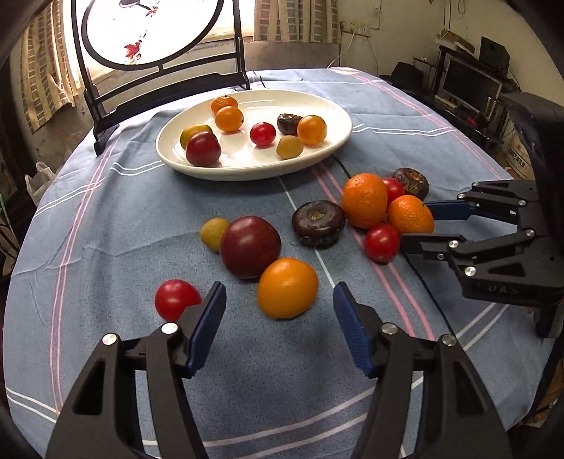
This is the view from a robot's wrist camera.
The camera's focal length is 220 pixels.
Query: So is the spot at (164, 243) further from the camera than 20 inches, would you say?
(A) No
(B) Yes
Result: (A)
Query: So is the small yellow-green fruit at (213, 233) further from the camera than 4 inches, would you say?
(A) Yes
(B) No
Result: (A)
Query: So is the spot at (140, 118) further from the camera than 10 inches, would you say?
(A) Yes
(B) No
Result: (A)
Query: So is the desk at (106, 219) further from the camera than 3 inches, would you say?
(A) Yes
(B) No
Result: (A)
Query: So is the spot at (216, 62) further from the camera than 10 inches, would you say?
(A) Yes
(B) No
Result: (A)
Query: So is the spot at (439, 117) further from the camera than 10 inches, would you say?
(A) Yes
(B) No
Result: (A)
